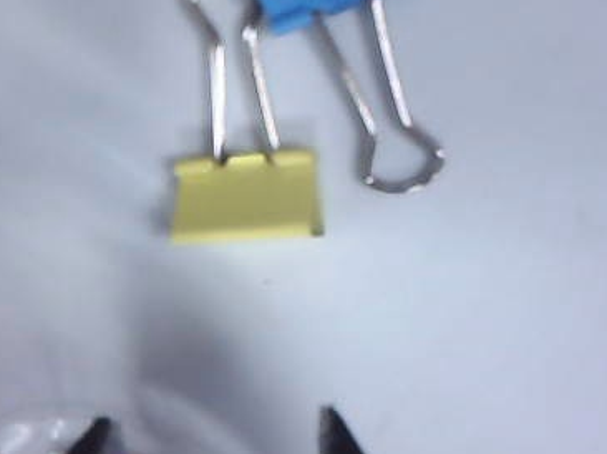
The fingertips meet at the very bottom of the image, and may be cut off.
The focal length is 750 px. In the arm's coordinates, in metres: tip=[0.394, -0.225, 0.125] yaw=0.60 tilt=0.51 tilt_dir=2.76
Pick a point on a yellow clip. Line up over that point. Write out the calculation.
Yellow clip: at (249, 198)
Going straight down, the gripper lands at: (316, 324)
Gap right in the image: about -0.010 m
Gap up in the image: about 0.024 m
Image right, in the arm's axes = (cos(yaw), sin(yaw)) = (cos(0.60), sin(0.60)) = (0.825, 0.565)
Image up, in the arm's axes = (-sin(yaw), cos(yaw)) = (-0.565, 0.825)
Move = gap right * image right + gap up * image up = -0.010 * (0.825, 0.565) + 0.024 * (-0.565, 0.825) = (-0.022, 0.014) m
Target = tip + move = (0.394, -0.225) + (-0.022, 0.014) = (0.372, -0.211) m
Distance to move = sqrt((-0.022)^2 + 0.014^2) = 0.026 m
Lined up before moving (within 0.02 m)? 0.026 >= 0.02, so no
